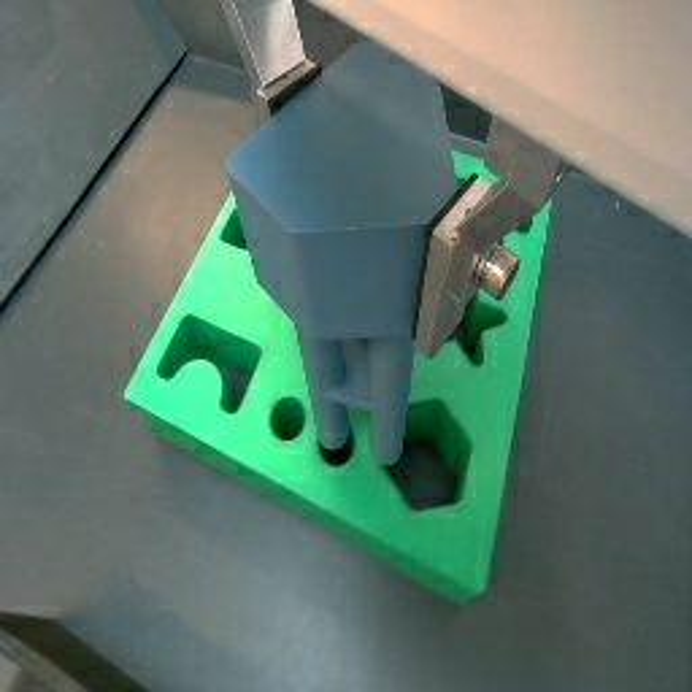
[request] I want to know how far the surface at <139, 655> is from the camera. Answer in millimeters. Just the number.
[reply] 254
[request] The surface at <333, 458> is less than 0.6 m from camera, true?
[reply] Yes
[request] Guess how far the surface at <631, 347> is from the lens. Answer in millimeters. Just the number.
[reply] 315
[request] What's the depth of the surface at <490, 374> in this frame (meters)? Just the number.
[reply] 0.259
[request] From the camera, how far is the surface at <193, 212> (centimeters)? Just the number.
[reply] 38.9
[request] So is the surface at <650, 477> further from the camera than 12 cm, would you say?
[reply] Yes
